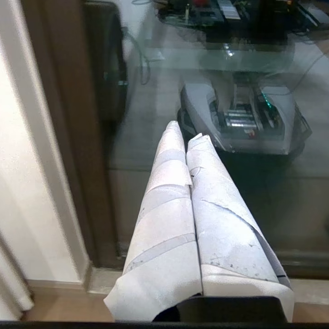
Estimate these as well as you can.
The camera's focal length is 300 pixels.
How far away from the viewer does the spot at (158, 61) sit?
23.0 in.

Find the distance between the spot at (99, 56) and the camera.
22.0 in.

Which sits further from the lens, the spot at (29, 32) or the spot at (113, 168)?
The spot at (113, 168).

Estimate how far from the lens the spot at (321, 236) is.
37.3 in.

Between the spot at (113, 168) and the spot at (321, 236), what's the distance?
27.4 in.

